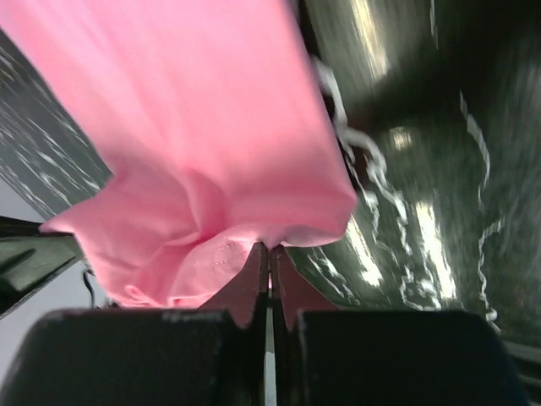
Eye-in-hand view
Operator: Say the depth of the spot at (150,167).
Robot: 23.9 cm.
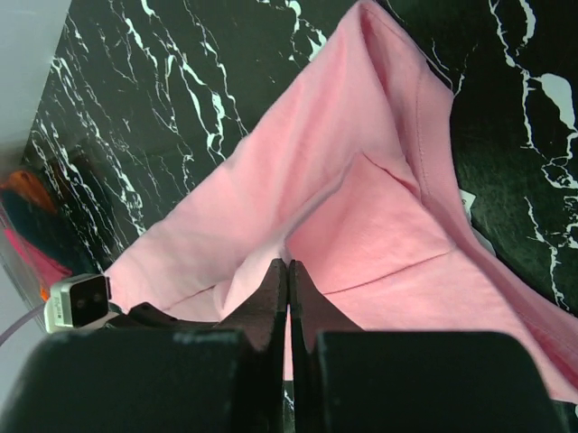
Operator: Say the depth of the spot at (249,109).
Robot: 26.8 cm.
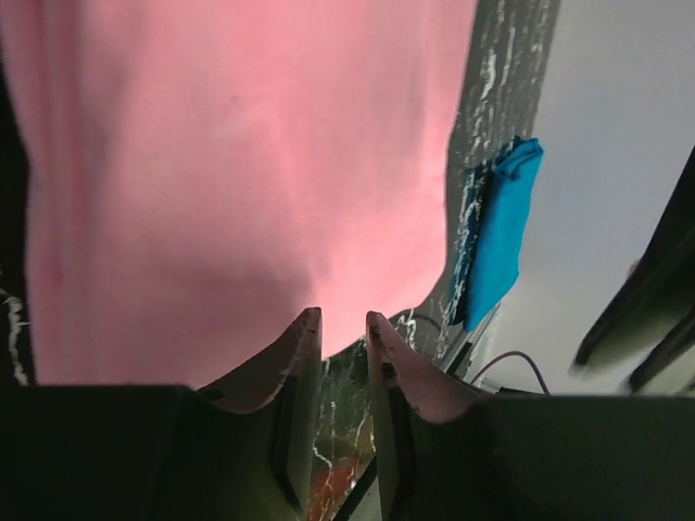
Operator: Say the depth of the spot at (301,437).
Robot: 9.6 cm.
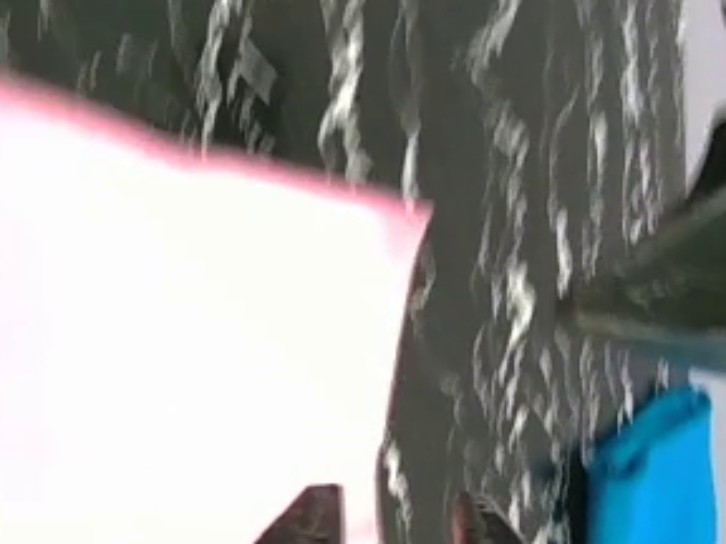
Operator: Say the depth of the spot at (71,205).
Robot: 26.5 cm.
